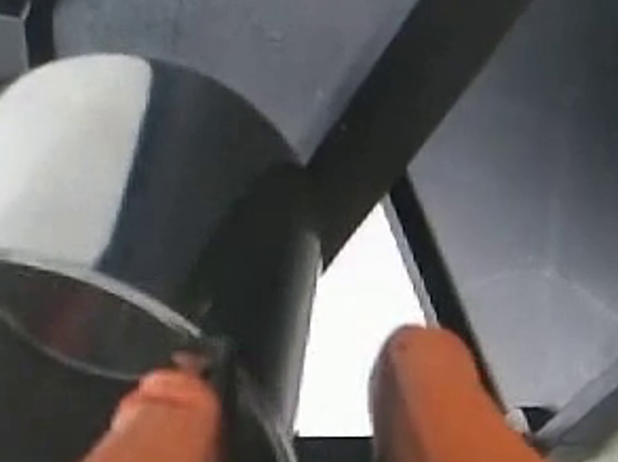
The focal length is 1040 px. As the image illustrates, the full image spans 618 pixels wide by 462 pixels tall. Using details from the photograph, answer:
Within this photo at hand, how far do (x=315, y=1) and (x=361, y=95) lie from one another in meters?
0.034

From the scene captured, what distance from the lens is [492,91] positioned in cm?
42.1

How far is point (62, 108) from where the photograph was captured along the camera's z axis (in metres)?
0.161

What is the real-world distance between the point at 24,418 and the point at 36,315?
0.063 feet

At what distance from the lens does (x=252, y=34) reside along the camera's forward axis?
0.251m

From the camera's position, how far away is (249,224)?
15.8cm

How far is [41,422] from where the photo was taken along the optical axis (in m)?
0.196

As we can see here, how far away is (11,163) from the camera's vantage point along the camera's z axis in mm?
147

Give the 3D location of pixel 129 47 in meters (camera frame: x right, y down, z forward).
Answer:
(-0.056, -0.057, 0.322)

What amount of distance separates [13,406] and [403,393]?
4.43 inches

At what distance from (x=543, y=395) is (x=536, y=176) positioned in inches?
3.18

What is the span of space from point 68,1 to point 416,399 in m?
0.313

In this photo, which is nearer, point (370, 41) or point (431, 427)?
point (431, 427)

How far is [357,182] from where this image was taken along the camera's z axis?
0.710 feet

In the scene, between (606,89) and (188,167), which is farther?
(606,89)

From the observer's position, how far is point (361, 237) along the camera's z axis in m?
0.520

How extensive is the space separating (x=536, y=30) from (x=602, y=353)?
12.8 cm

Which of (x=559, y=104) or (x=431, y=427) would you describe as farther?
(x=559, y=104)

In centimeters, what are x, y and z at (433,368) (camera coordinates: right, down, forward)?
(1.2, 1.4, 10.6)

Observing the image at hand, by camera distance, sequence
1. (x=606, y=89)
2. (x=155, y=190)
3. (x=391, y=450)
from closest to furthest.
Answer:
(x=391, y=450) → (x=155, y=190) → (x=606, y=89)

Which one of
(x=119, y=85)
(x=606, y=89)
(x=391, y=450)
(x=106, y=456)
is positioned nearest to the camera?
(x=106, y=456)

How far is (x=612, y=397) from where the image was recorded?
34.8 cm

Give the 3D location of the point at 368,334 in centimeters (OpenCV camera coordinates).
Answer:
(2.9, 4.9, 50.7)
